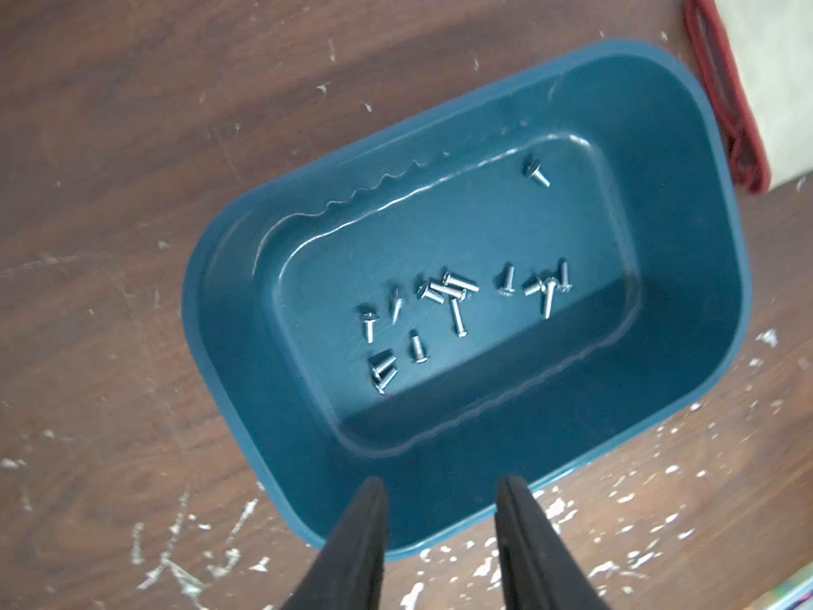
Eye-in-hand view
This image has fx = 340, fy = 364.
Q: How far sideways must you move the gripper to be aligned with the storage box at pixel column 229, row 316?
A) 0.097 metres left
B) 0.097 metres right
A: A
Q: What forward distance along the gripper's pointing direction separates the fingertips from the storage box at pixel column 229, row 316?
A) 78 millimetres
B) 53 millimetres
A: A
